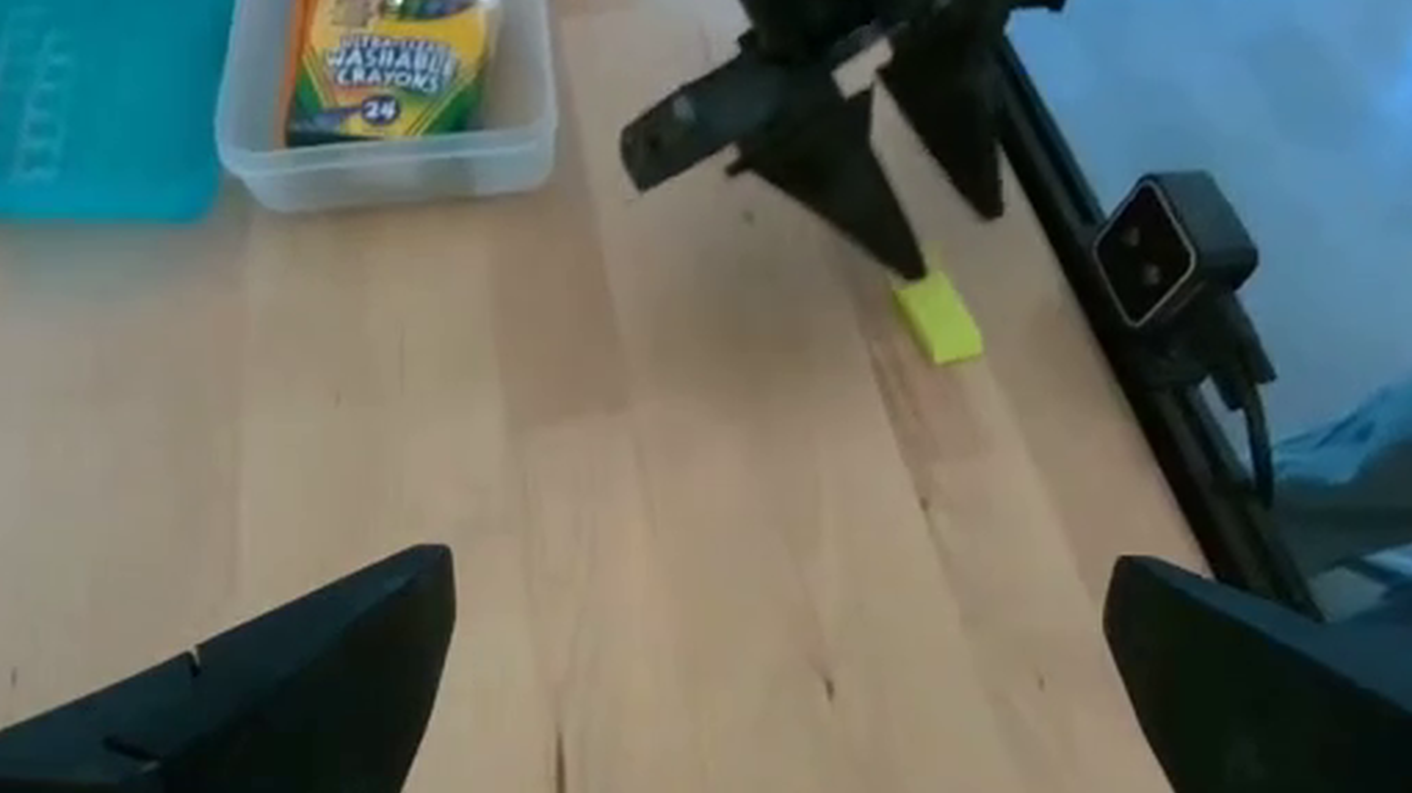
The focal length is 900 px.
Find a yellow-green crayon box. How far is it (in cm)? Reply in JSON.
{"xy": [402, 37], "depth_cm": 37.0}
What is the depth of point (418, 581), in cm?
9.5
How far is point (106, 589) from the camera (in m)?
0.292
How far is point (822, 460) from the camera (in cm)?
32.6
